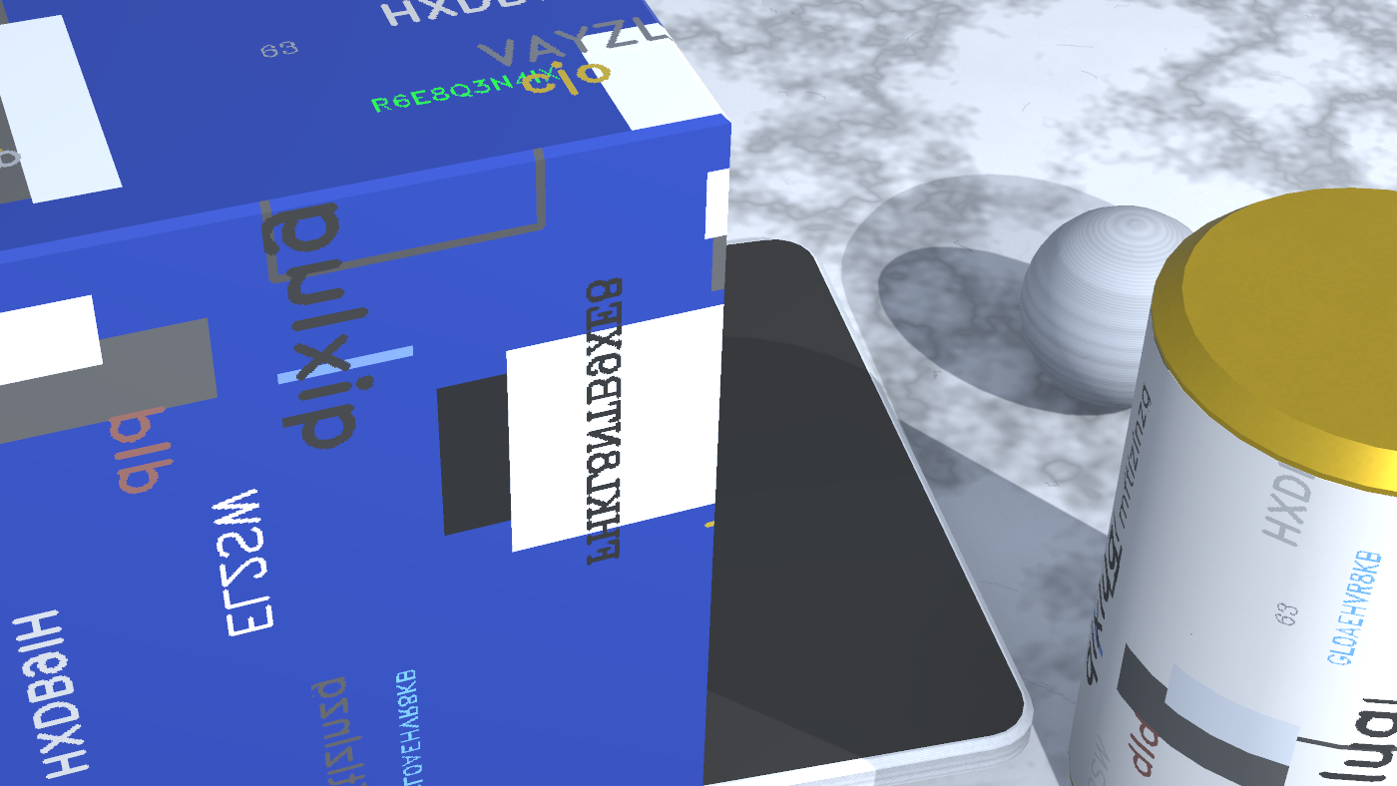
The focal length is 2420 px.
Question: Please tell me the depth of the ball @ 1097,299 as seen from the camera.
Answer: 19.3 inches

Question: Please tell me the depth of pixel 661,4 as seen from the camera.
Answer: 25.3 inches

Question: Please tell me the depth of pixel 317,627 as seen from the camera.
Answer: 10.0 inches

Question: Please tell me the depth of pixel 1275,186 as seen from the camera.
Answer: 23.0 inches

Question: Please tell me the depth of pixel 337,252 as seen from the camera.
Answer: 8.9 inches

